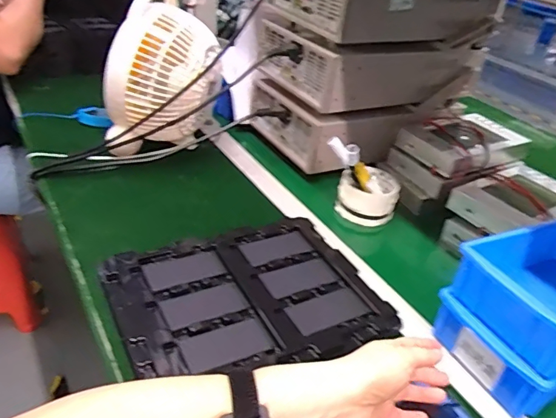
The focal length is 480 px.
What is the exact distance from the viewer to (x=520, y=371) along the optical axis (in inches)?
17.55

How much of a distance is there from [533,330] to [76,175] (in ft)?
2.060

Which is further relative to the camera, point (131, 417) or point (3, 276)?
point (3, 276)

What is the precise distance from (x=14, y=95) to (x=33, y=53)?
0.304 ft

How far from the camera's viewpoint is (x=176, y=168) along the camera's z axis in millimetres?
741

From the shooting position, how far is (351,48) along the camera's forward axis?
0.715m

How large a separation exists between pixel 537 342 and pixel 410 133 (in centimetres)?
42.5

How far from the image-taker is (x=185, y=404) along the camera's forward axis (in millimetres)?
332

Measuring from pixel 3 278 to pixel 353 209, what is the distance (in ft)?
3.205

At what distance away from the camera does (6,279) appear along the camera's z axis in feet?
4.068

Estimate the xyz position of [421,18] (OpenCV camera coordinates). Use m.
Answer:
(0.226, -0.300, 0.761)

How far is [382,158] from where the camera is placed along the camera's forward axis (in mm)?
844

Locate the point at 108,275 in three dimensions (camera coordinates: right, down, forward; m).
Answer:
(-0.186, 0.073, 0.527)

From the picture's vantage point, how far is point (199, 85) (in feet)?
2.418

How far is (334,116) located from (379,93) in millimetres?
80

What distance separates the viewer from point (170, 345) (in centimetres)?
46.0

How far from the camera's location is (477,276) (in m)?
0.479

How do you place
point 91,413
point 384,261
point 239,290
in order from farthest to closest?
point 384,261 → point 239,290 → point 91,413

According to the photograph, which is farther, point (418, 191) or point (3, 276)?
point (3, 276)

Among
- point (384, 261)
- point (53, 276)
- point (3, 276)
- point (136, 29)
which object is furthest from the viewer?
point (53, 276)

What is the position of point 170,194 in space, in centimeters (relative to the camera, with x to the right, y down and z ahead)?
(-15.9, -2.1, 70.6)

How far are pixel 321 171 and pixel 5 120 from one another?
695mm

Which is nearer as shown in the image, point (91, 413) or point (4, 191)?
point (91, 413)
